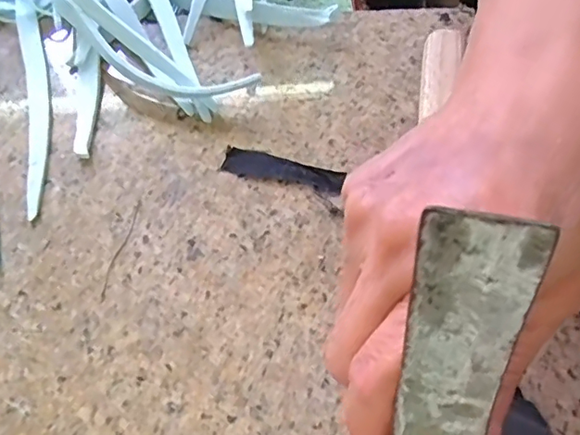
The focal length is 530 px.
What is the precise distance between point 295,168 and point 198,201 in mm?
51

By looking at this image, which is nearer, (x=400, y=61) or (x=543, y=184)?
(x=543, y=184)

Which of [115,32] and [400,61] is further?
[400,61]

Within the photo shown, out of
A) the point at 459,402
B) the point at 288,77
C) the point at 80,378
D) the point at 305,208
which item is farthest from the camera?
the point at 288,77

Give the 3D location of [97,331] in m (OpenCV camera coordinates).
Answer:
(-0.084, 0.050, 0.233)

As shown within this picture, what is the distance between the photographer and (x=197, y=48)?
310 mm

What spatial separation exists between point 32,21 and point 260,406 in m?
0.247

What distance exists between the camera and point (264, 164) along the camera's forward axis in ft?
0.899

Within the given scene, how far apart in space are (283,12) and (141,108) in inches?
3.93

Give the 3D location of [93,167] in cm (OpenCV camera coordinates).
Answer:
(-10.0, -2.6, 27.2)

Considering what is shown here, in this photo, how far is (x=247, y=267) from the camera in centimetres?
25.0

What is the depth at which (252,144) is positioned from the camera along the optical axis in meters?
0.281

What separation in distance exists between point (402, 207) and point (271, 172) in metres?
0.141

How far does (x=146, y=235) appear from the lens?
25.5 centimetres

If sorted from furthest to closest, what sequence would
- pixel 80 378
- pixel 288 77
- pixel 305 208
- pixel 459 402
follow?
pixel 288 77
pixel 305 208
pixel 80 378
pixel 459 402

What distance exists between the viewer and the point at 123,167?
272mm

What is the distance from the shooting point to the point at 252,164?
0.900ft

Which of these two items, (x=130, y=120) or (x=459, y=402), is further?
(x=130, y=120)

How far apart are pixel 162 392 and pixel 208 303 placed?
0.042 meters

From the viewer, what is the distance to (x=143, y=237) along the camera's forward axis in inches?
10.03

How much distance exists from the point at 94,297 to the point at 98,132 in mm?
92

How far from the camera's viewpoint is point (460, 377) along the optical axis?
117mm

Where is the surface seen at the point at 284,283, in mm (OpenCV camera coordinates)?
(-2, 31, 247)
